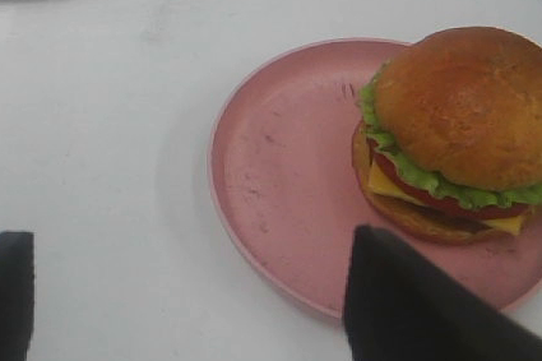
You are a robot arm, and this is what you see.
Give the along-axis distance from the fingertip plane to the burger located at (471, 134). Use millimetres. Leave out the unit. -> 180
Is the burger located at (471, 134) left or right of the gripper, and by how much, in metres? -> right: 0.139
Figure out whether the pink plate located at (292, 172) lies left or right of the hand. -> right
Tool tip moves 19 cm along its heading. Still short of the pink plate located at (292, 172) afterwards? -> yes
